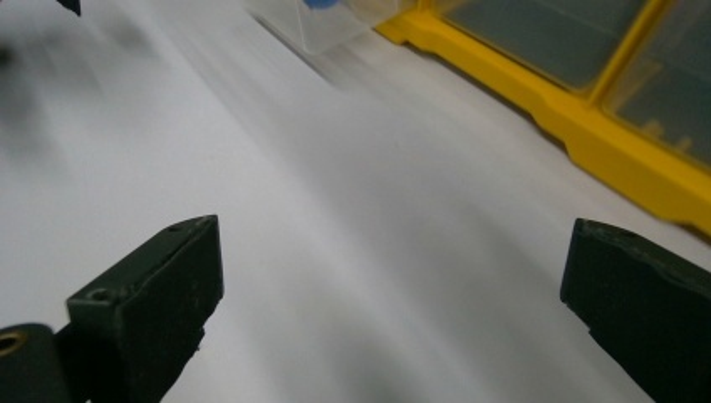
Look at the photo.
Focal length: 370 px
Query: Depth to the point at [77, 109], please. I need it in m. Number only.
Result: 0.237
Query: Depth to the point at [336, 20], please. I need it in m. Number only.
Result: 0.213
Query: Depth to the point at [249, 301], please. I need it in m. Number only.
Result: 0.159
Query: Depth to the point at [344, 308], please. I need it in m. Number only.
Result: 0.155
